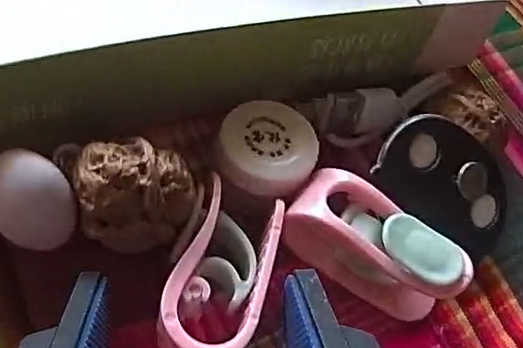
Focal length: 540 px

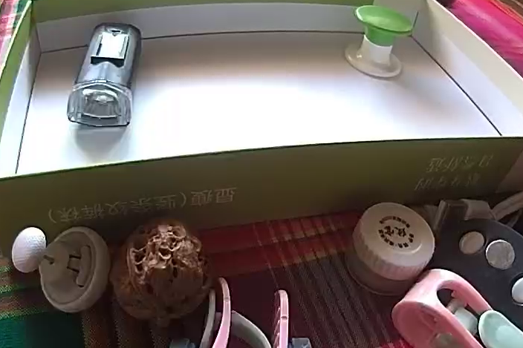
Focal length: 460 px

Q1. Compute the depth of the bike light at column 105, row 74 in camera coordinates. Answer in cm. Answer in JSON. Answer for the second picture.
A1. {"value_cm": 17.7}

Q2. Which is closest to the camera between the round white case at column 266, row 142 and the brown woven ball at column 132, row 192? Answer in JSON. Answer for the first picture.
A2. {"value": "brown woven ball"}

